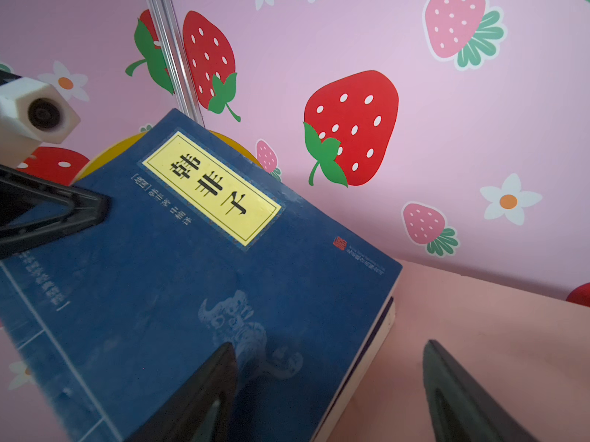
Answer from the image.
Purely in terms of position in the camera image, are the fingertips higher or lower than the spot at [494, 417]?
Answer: higher
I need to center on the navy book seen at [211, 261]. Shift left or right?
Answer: left
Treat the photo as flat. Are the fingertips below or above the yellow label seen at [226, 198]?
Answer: below
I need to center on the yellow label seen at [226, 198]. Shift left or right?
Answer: left
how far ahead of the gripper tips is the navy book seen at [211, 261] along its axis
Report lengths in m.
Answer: about 0.05 m
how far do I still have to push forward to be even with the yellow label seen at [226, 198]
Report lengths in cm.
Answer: about 8 cm
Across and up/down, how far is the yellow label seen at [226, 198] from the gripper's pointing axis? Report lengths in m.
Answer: 0.06 m to the left, then 0.03 m up
